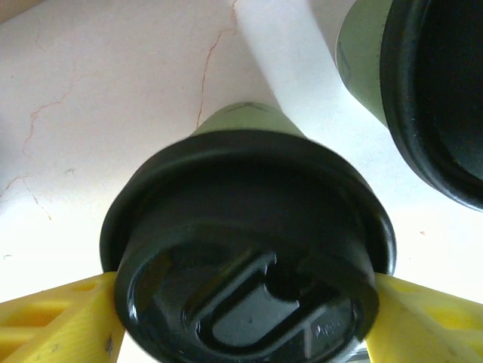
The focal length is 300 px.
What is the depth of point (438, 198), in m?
0.200
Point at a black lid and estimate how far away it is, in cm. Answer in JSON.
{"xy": [247, 240], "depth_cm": 6.5}
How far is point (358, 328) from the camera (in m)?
0.078
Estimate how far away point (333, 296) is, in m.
0.072
